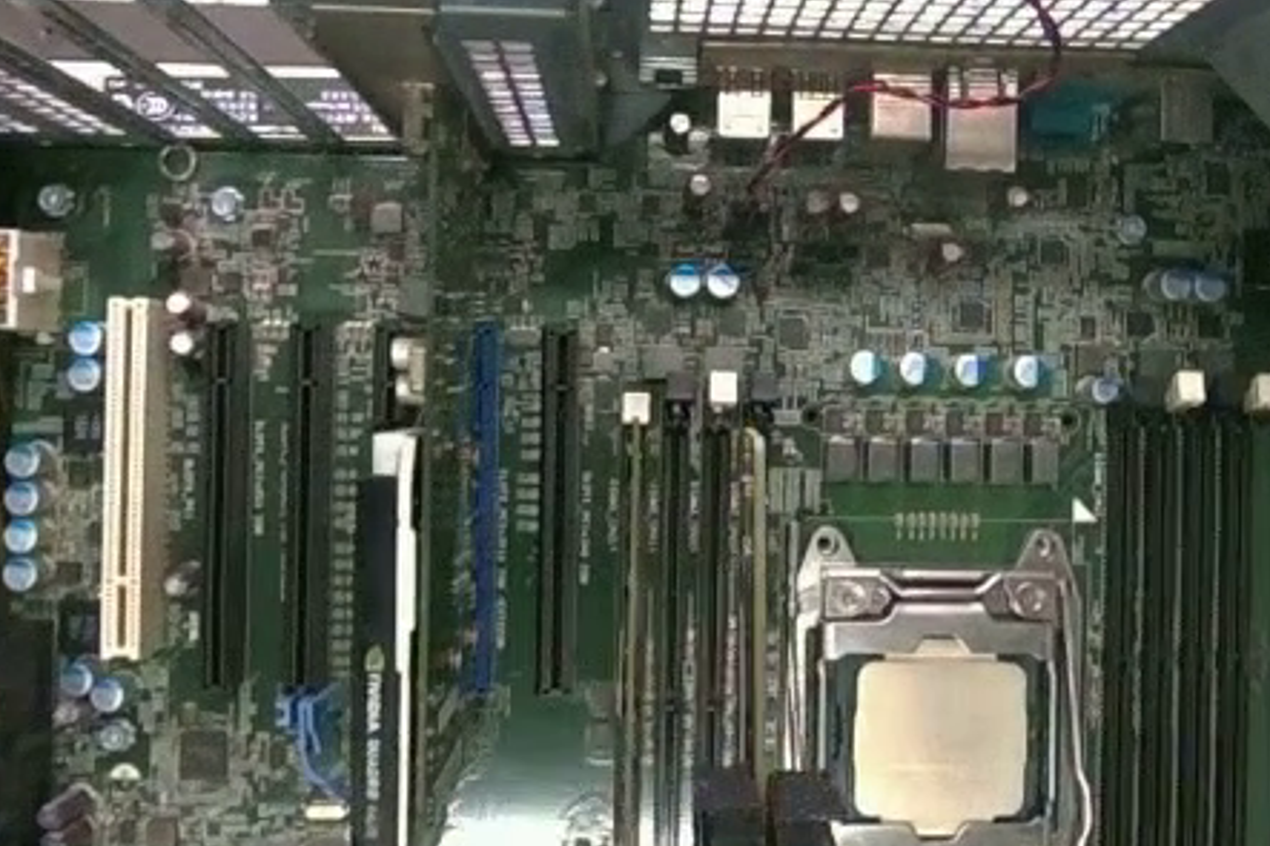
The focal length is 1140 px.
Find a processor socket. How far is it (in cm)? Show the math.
Position in the image: (938, 726)
Opposite edges: (792, 712), (1079, 712)
Span in pixels = 1079 - 792 = 287 px
Actual span ≈ 7.3 cm
Distance = focal length · actual span / span in pixels = 1140 · 7.3 / 287 = 29.0 cm
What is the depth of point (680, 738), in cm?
28.4
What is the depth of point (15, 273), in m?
0.255
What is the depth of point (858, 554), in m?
0.287
